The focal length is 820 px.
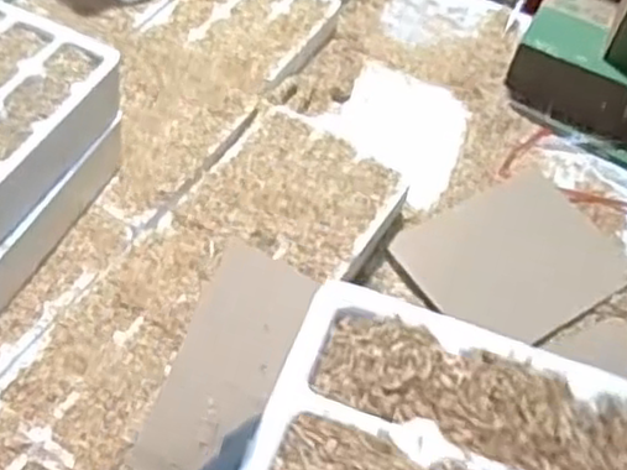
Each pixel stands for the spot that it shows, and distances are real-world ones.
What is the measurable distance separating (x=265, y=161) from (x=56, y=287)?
26.9 centimetres

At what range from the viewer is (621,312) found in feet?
3.05

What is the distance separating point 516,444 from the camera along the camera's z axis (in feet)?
1.16

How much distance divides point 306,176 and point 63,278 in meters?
0.28

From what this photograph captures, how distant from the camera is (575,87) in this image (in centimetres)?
105.3

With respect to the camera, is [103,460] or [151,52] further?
[151,52]

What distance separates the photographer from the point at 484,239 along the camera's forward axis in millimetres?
967

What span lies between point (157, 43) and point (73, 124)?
0.993ft

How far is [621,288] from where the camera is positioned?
0.94 meters

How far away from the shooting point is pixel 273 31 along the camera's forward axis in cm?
104.2

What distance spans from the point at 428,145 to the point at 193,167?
1.067 ft

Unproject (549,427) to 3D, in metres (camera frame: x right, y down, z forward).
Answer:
(0.096, 0.080, 0.359)

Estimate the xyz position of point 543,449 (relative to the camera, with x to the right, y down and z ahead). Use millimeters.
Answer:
(92, 88, 353)

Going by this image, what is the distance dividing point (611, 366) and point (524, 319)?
92mm

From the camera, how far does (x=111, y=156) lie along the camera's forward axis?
2.820 feet

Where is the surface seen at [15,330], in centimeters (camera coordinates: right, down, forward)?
(-27.2, 8.7, 71.7)

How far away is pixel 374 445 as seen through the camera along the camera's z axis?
34.4 centimetres

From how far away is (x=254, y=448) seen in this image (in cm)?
33.9

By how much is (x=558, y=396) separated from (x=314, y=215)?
50.2cm
